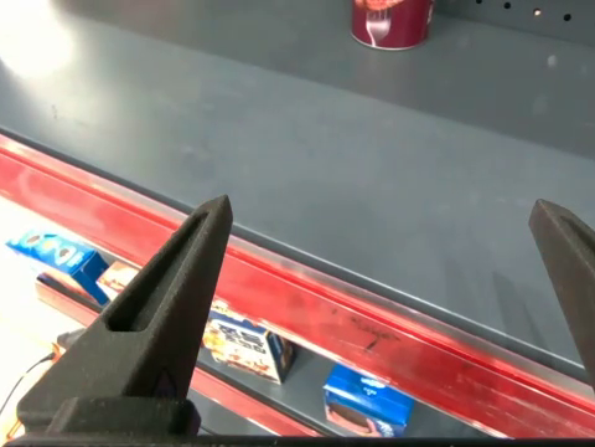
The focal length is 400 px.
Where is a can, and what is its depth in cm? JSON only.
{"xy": [391, 22], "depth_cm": 31.7}
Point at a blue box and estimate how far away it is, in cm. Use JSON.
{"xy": [366, 407], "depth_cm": 41.6}
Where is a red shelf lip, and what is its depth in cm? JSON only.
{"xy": [510, 396], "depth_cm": 18.1}
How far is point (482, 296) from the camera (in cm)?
19.4
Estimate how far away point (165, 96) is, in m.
0.284
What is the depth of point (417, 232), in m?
0.216
